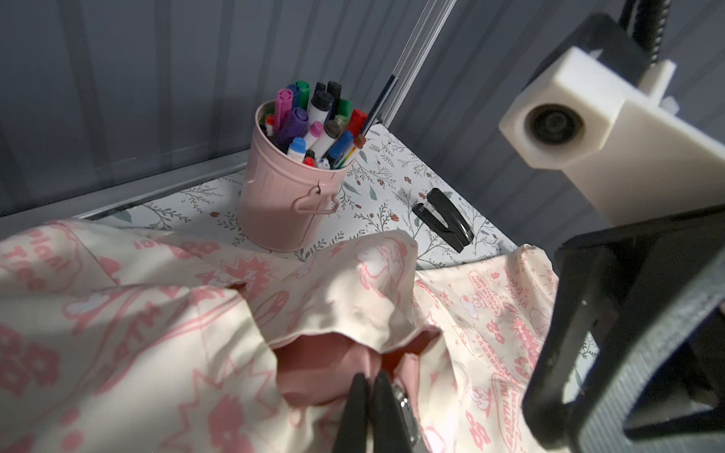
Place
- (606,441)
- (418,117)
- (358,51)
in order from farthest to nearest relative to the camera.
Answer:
1. (418,117)
2. (358,51)
3. (606,441)

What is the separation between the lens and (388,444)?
64 millimetres

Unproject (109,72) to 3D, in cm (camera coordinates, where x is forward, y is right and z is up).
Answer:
(22.3, -19.9, 11.3)

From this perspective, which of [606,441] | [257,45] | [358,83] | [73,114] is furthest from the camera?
[358,83]

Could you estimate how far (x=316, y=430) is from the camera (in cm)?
9.6

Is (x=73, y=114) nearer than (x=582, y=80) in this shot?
No

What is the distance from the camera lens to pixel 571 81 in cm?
8.6

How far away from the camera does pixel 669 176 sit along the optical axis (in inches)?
3.78

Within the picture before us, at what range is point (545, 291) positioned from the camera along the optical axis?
450 mm

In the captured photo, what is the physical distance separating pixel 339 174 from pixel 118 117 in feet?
0.658

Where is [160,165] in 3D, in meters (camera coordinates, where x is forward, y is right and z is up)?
(0.315, -0.225, 0.063)

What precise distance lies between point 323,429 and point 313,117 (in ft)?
0.681

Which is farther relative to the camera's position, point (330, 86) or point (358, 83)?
point (358, 83)

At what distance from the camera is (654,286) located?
0.082m

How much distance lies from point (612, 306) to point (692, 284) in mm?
38

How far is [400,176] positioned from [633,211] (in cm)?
41.1

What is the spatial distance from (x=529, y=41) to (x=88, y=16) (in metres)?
0.584

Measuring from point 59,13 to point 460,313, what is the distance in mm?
441

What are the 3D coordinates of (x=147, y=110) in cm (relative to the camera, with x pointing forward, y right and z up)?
(26.5, -20.1, 10.2)

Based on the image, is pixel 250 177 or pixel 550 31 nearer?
pixel 250 177

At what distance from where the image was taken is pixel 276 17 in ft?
0.992

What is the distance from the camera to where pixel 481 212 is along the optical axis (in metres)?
0.642

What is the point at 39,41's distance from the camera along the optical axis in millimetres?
185
